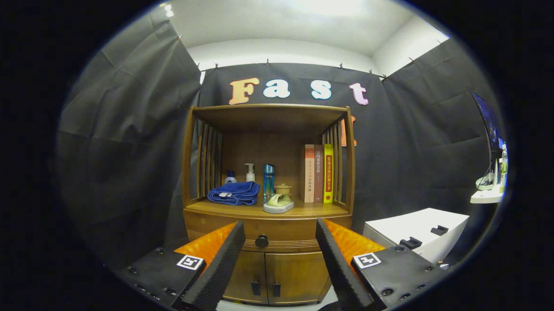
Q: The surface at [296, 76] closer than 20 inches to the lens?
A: No.
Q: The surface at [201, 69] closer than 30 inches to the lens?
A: No.
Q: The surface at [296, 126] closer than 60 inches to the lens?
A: Yes.
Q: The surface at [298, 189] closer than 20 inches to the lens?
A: No.
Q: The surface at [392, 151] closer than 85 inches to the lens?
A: Yes.
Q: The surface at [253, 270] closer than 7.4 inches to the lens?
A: No.
